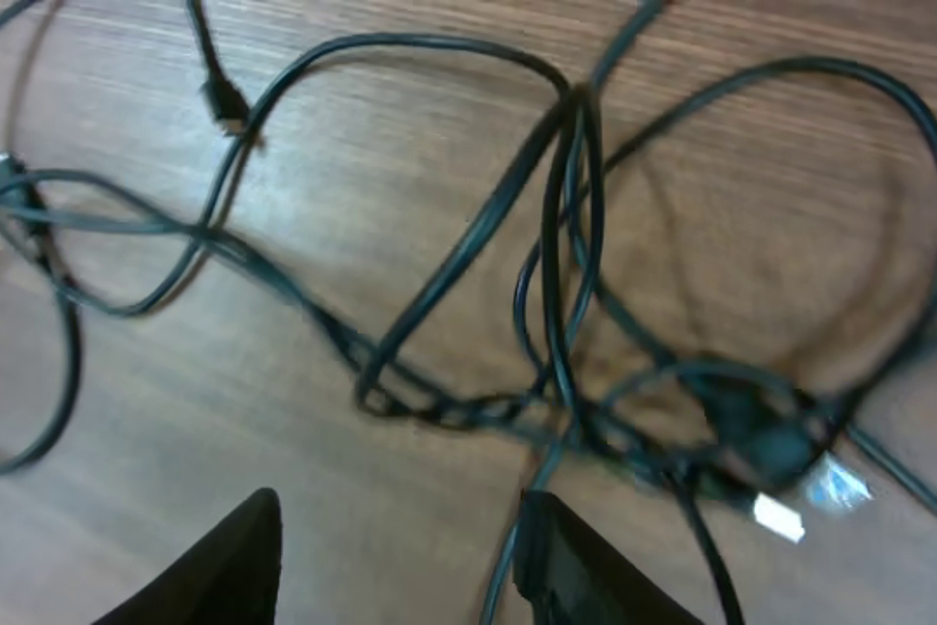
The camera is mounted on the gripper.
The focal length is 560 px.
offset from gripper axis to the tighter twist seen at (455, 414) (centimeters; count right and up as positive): 1.5, -3.1
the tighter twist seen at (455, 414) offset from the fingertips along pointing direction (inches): 2.9
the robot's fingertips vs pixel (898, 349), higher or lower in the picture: lower
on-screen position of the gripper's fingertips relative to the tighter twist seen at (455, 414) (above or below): below
